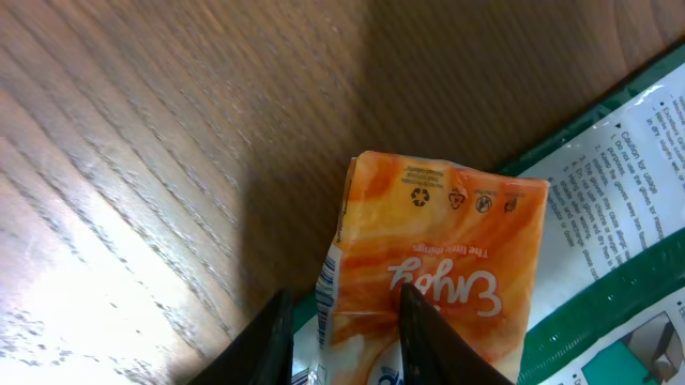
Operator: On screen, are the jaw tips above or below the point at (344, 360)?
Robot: Above.
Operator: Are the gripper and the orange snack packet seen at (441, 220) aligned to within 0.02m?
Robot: Nope.
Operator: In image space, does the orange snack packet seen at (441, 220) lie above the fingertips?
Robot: Yep.
